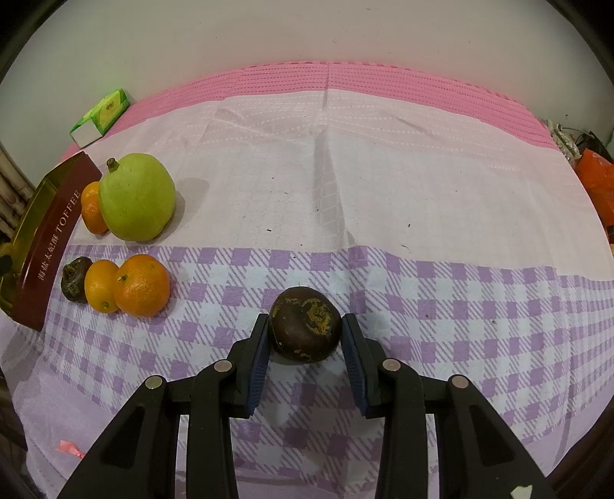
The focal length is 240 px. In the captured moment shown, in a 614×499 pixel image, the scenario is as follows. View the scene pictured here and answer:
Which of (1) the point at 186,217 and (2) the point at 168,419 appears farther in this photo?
(1) the point at 186,217

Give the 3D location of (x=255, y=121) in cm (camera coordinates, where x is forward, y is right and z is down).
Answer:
(21.9, -5.4, -15.0)

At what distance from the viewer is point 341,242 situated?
13.7 centimetres

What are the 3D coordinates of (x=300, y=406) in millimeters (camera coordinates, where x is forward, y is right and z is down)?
(104, -2, 75)

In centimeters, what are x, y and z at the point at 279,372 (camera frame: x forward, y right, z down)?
(11.3, -1.3, 5.8)

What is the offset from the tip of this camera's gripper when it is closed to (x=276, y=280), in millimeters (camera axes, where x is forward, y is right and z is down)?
(8, -18, -25)

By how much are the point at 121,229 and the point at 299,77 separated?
318mm

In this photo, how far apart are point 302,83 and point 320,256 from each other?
0.910ft

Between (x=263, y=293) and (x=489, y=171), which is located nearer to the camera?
(x=263, y=293)

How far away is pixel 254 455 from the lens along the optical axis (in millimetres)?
92

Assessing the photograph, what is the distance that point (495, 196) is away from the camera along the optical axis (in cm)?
15.8

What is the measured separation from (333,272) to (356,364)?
0.06m

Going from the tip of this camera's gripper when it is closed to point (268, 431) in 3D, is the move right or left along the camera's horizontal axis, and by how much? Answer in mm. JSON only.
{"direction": "left", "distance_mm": 20}

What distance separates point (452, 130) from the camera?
204mm

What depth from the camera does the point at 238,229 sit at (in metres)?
0.16

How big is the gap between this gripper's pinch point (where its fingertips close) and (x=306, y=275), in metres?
0.03

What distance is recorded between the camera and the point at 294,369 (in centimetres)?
11.4

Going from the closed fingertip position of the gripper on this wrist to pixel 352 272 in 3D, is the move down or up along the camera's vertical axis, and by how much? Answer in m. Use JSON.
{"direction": "up", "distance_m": 0.030}

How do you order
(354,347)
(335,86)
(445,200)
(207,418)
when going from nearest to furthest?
(207,418) < (354,347) < (445,200) < (335,86)

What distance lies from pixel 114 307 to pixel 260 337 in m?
0.12

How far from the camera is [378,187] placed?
0.16 metres

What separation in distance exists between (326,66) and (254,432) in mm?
461

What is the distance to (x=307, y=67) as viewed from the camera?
0.970 ft

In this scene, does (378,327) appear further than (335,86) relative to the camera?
No

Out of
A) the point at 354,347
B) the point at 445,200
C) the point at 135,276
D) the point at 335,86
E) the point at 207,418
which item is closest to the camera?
the point at 207,418

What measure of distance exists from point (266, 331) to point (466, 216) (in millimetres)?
164

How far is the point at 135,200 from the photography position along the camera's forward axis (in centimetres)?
12.3
